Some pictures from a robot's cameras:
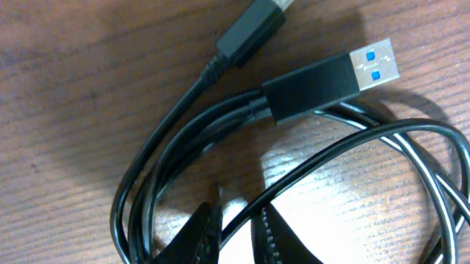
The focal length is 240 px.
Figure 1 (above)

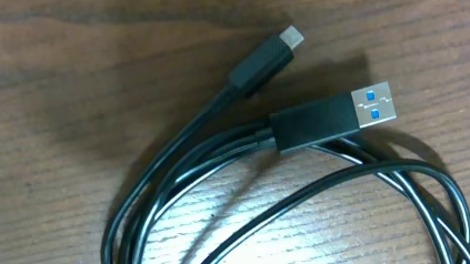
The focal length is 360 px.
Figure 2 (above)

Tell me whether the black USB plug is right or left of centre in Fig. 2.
Right.
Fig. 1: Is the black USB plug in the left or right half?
Right.
